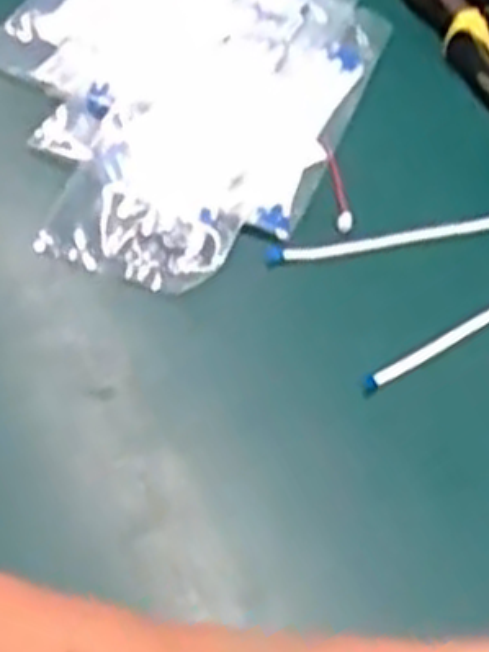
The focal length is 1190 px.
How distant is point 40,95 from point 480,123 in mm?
210

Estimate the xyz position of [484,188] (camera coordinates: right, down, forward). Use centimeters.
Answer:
(10.8, -6.2, 55.1)

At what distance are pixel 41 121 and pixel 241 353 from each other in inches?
6.22

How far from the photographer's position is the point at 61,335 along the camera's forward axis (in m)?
0.482

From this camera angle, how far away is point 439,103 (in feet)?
1.922

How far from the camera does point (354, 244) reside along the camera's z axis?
1.737 ft

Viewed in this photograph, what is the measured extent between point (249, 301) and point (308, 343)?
0.031m

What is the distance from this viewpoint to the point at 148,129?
547 millimetres

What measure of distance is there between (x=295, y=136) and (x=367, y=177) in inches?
1.50

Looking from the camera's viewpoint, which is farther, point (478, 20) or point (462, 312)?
point (478, 20)

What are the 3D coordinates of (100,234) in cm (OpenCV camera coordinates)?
(-6.3, -4.0, 51.5)

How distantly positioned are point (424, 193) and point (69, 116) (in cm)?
16.6

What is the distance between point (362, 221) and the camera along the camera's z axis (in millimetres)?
535

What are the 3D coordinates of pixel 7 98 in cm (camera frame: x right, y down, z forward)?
(-11.2, -10.7, 56.2)

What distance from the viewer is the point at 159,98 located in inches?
21.94

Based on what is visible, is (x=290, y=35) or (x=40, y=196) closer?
(x=40, y=196)

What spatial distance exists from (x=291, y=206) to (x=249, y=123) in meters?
0.047

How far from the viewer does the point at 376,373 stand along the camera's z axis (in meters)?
0.487

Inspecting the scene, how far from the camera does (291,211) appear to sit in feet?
1.738

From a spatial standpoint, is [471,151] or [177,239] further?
[471,151]

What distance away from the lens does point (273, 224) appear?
52.4cm
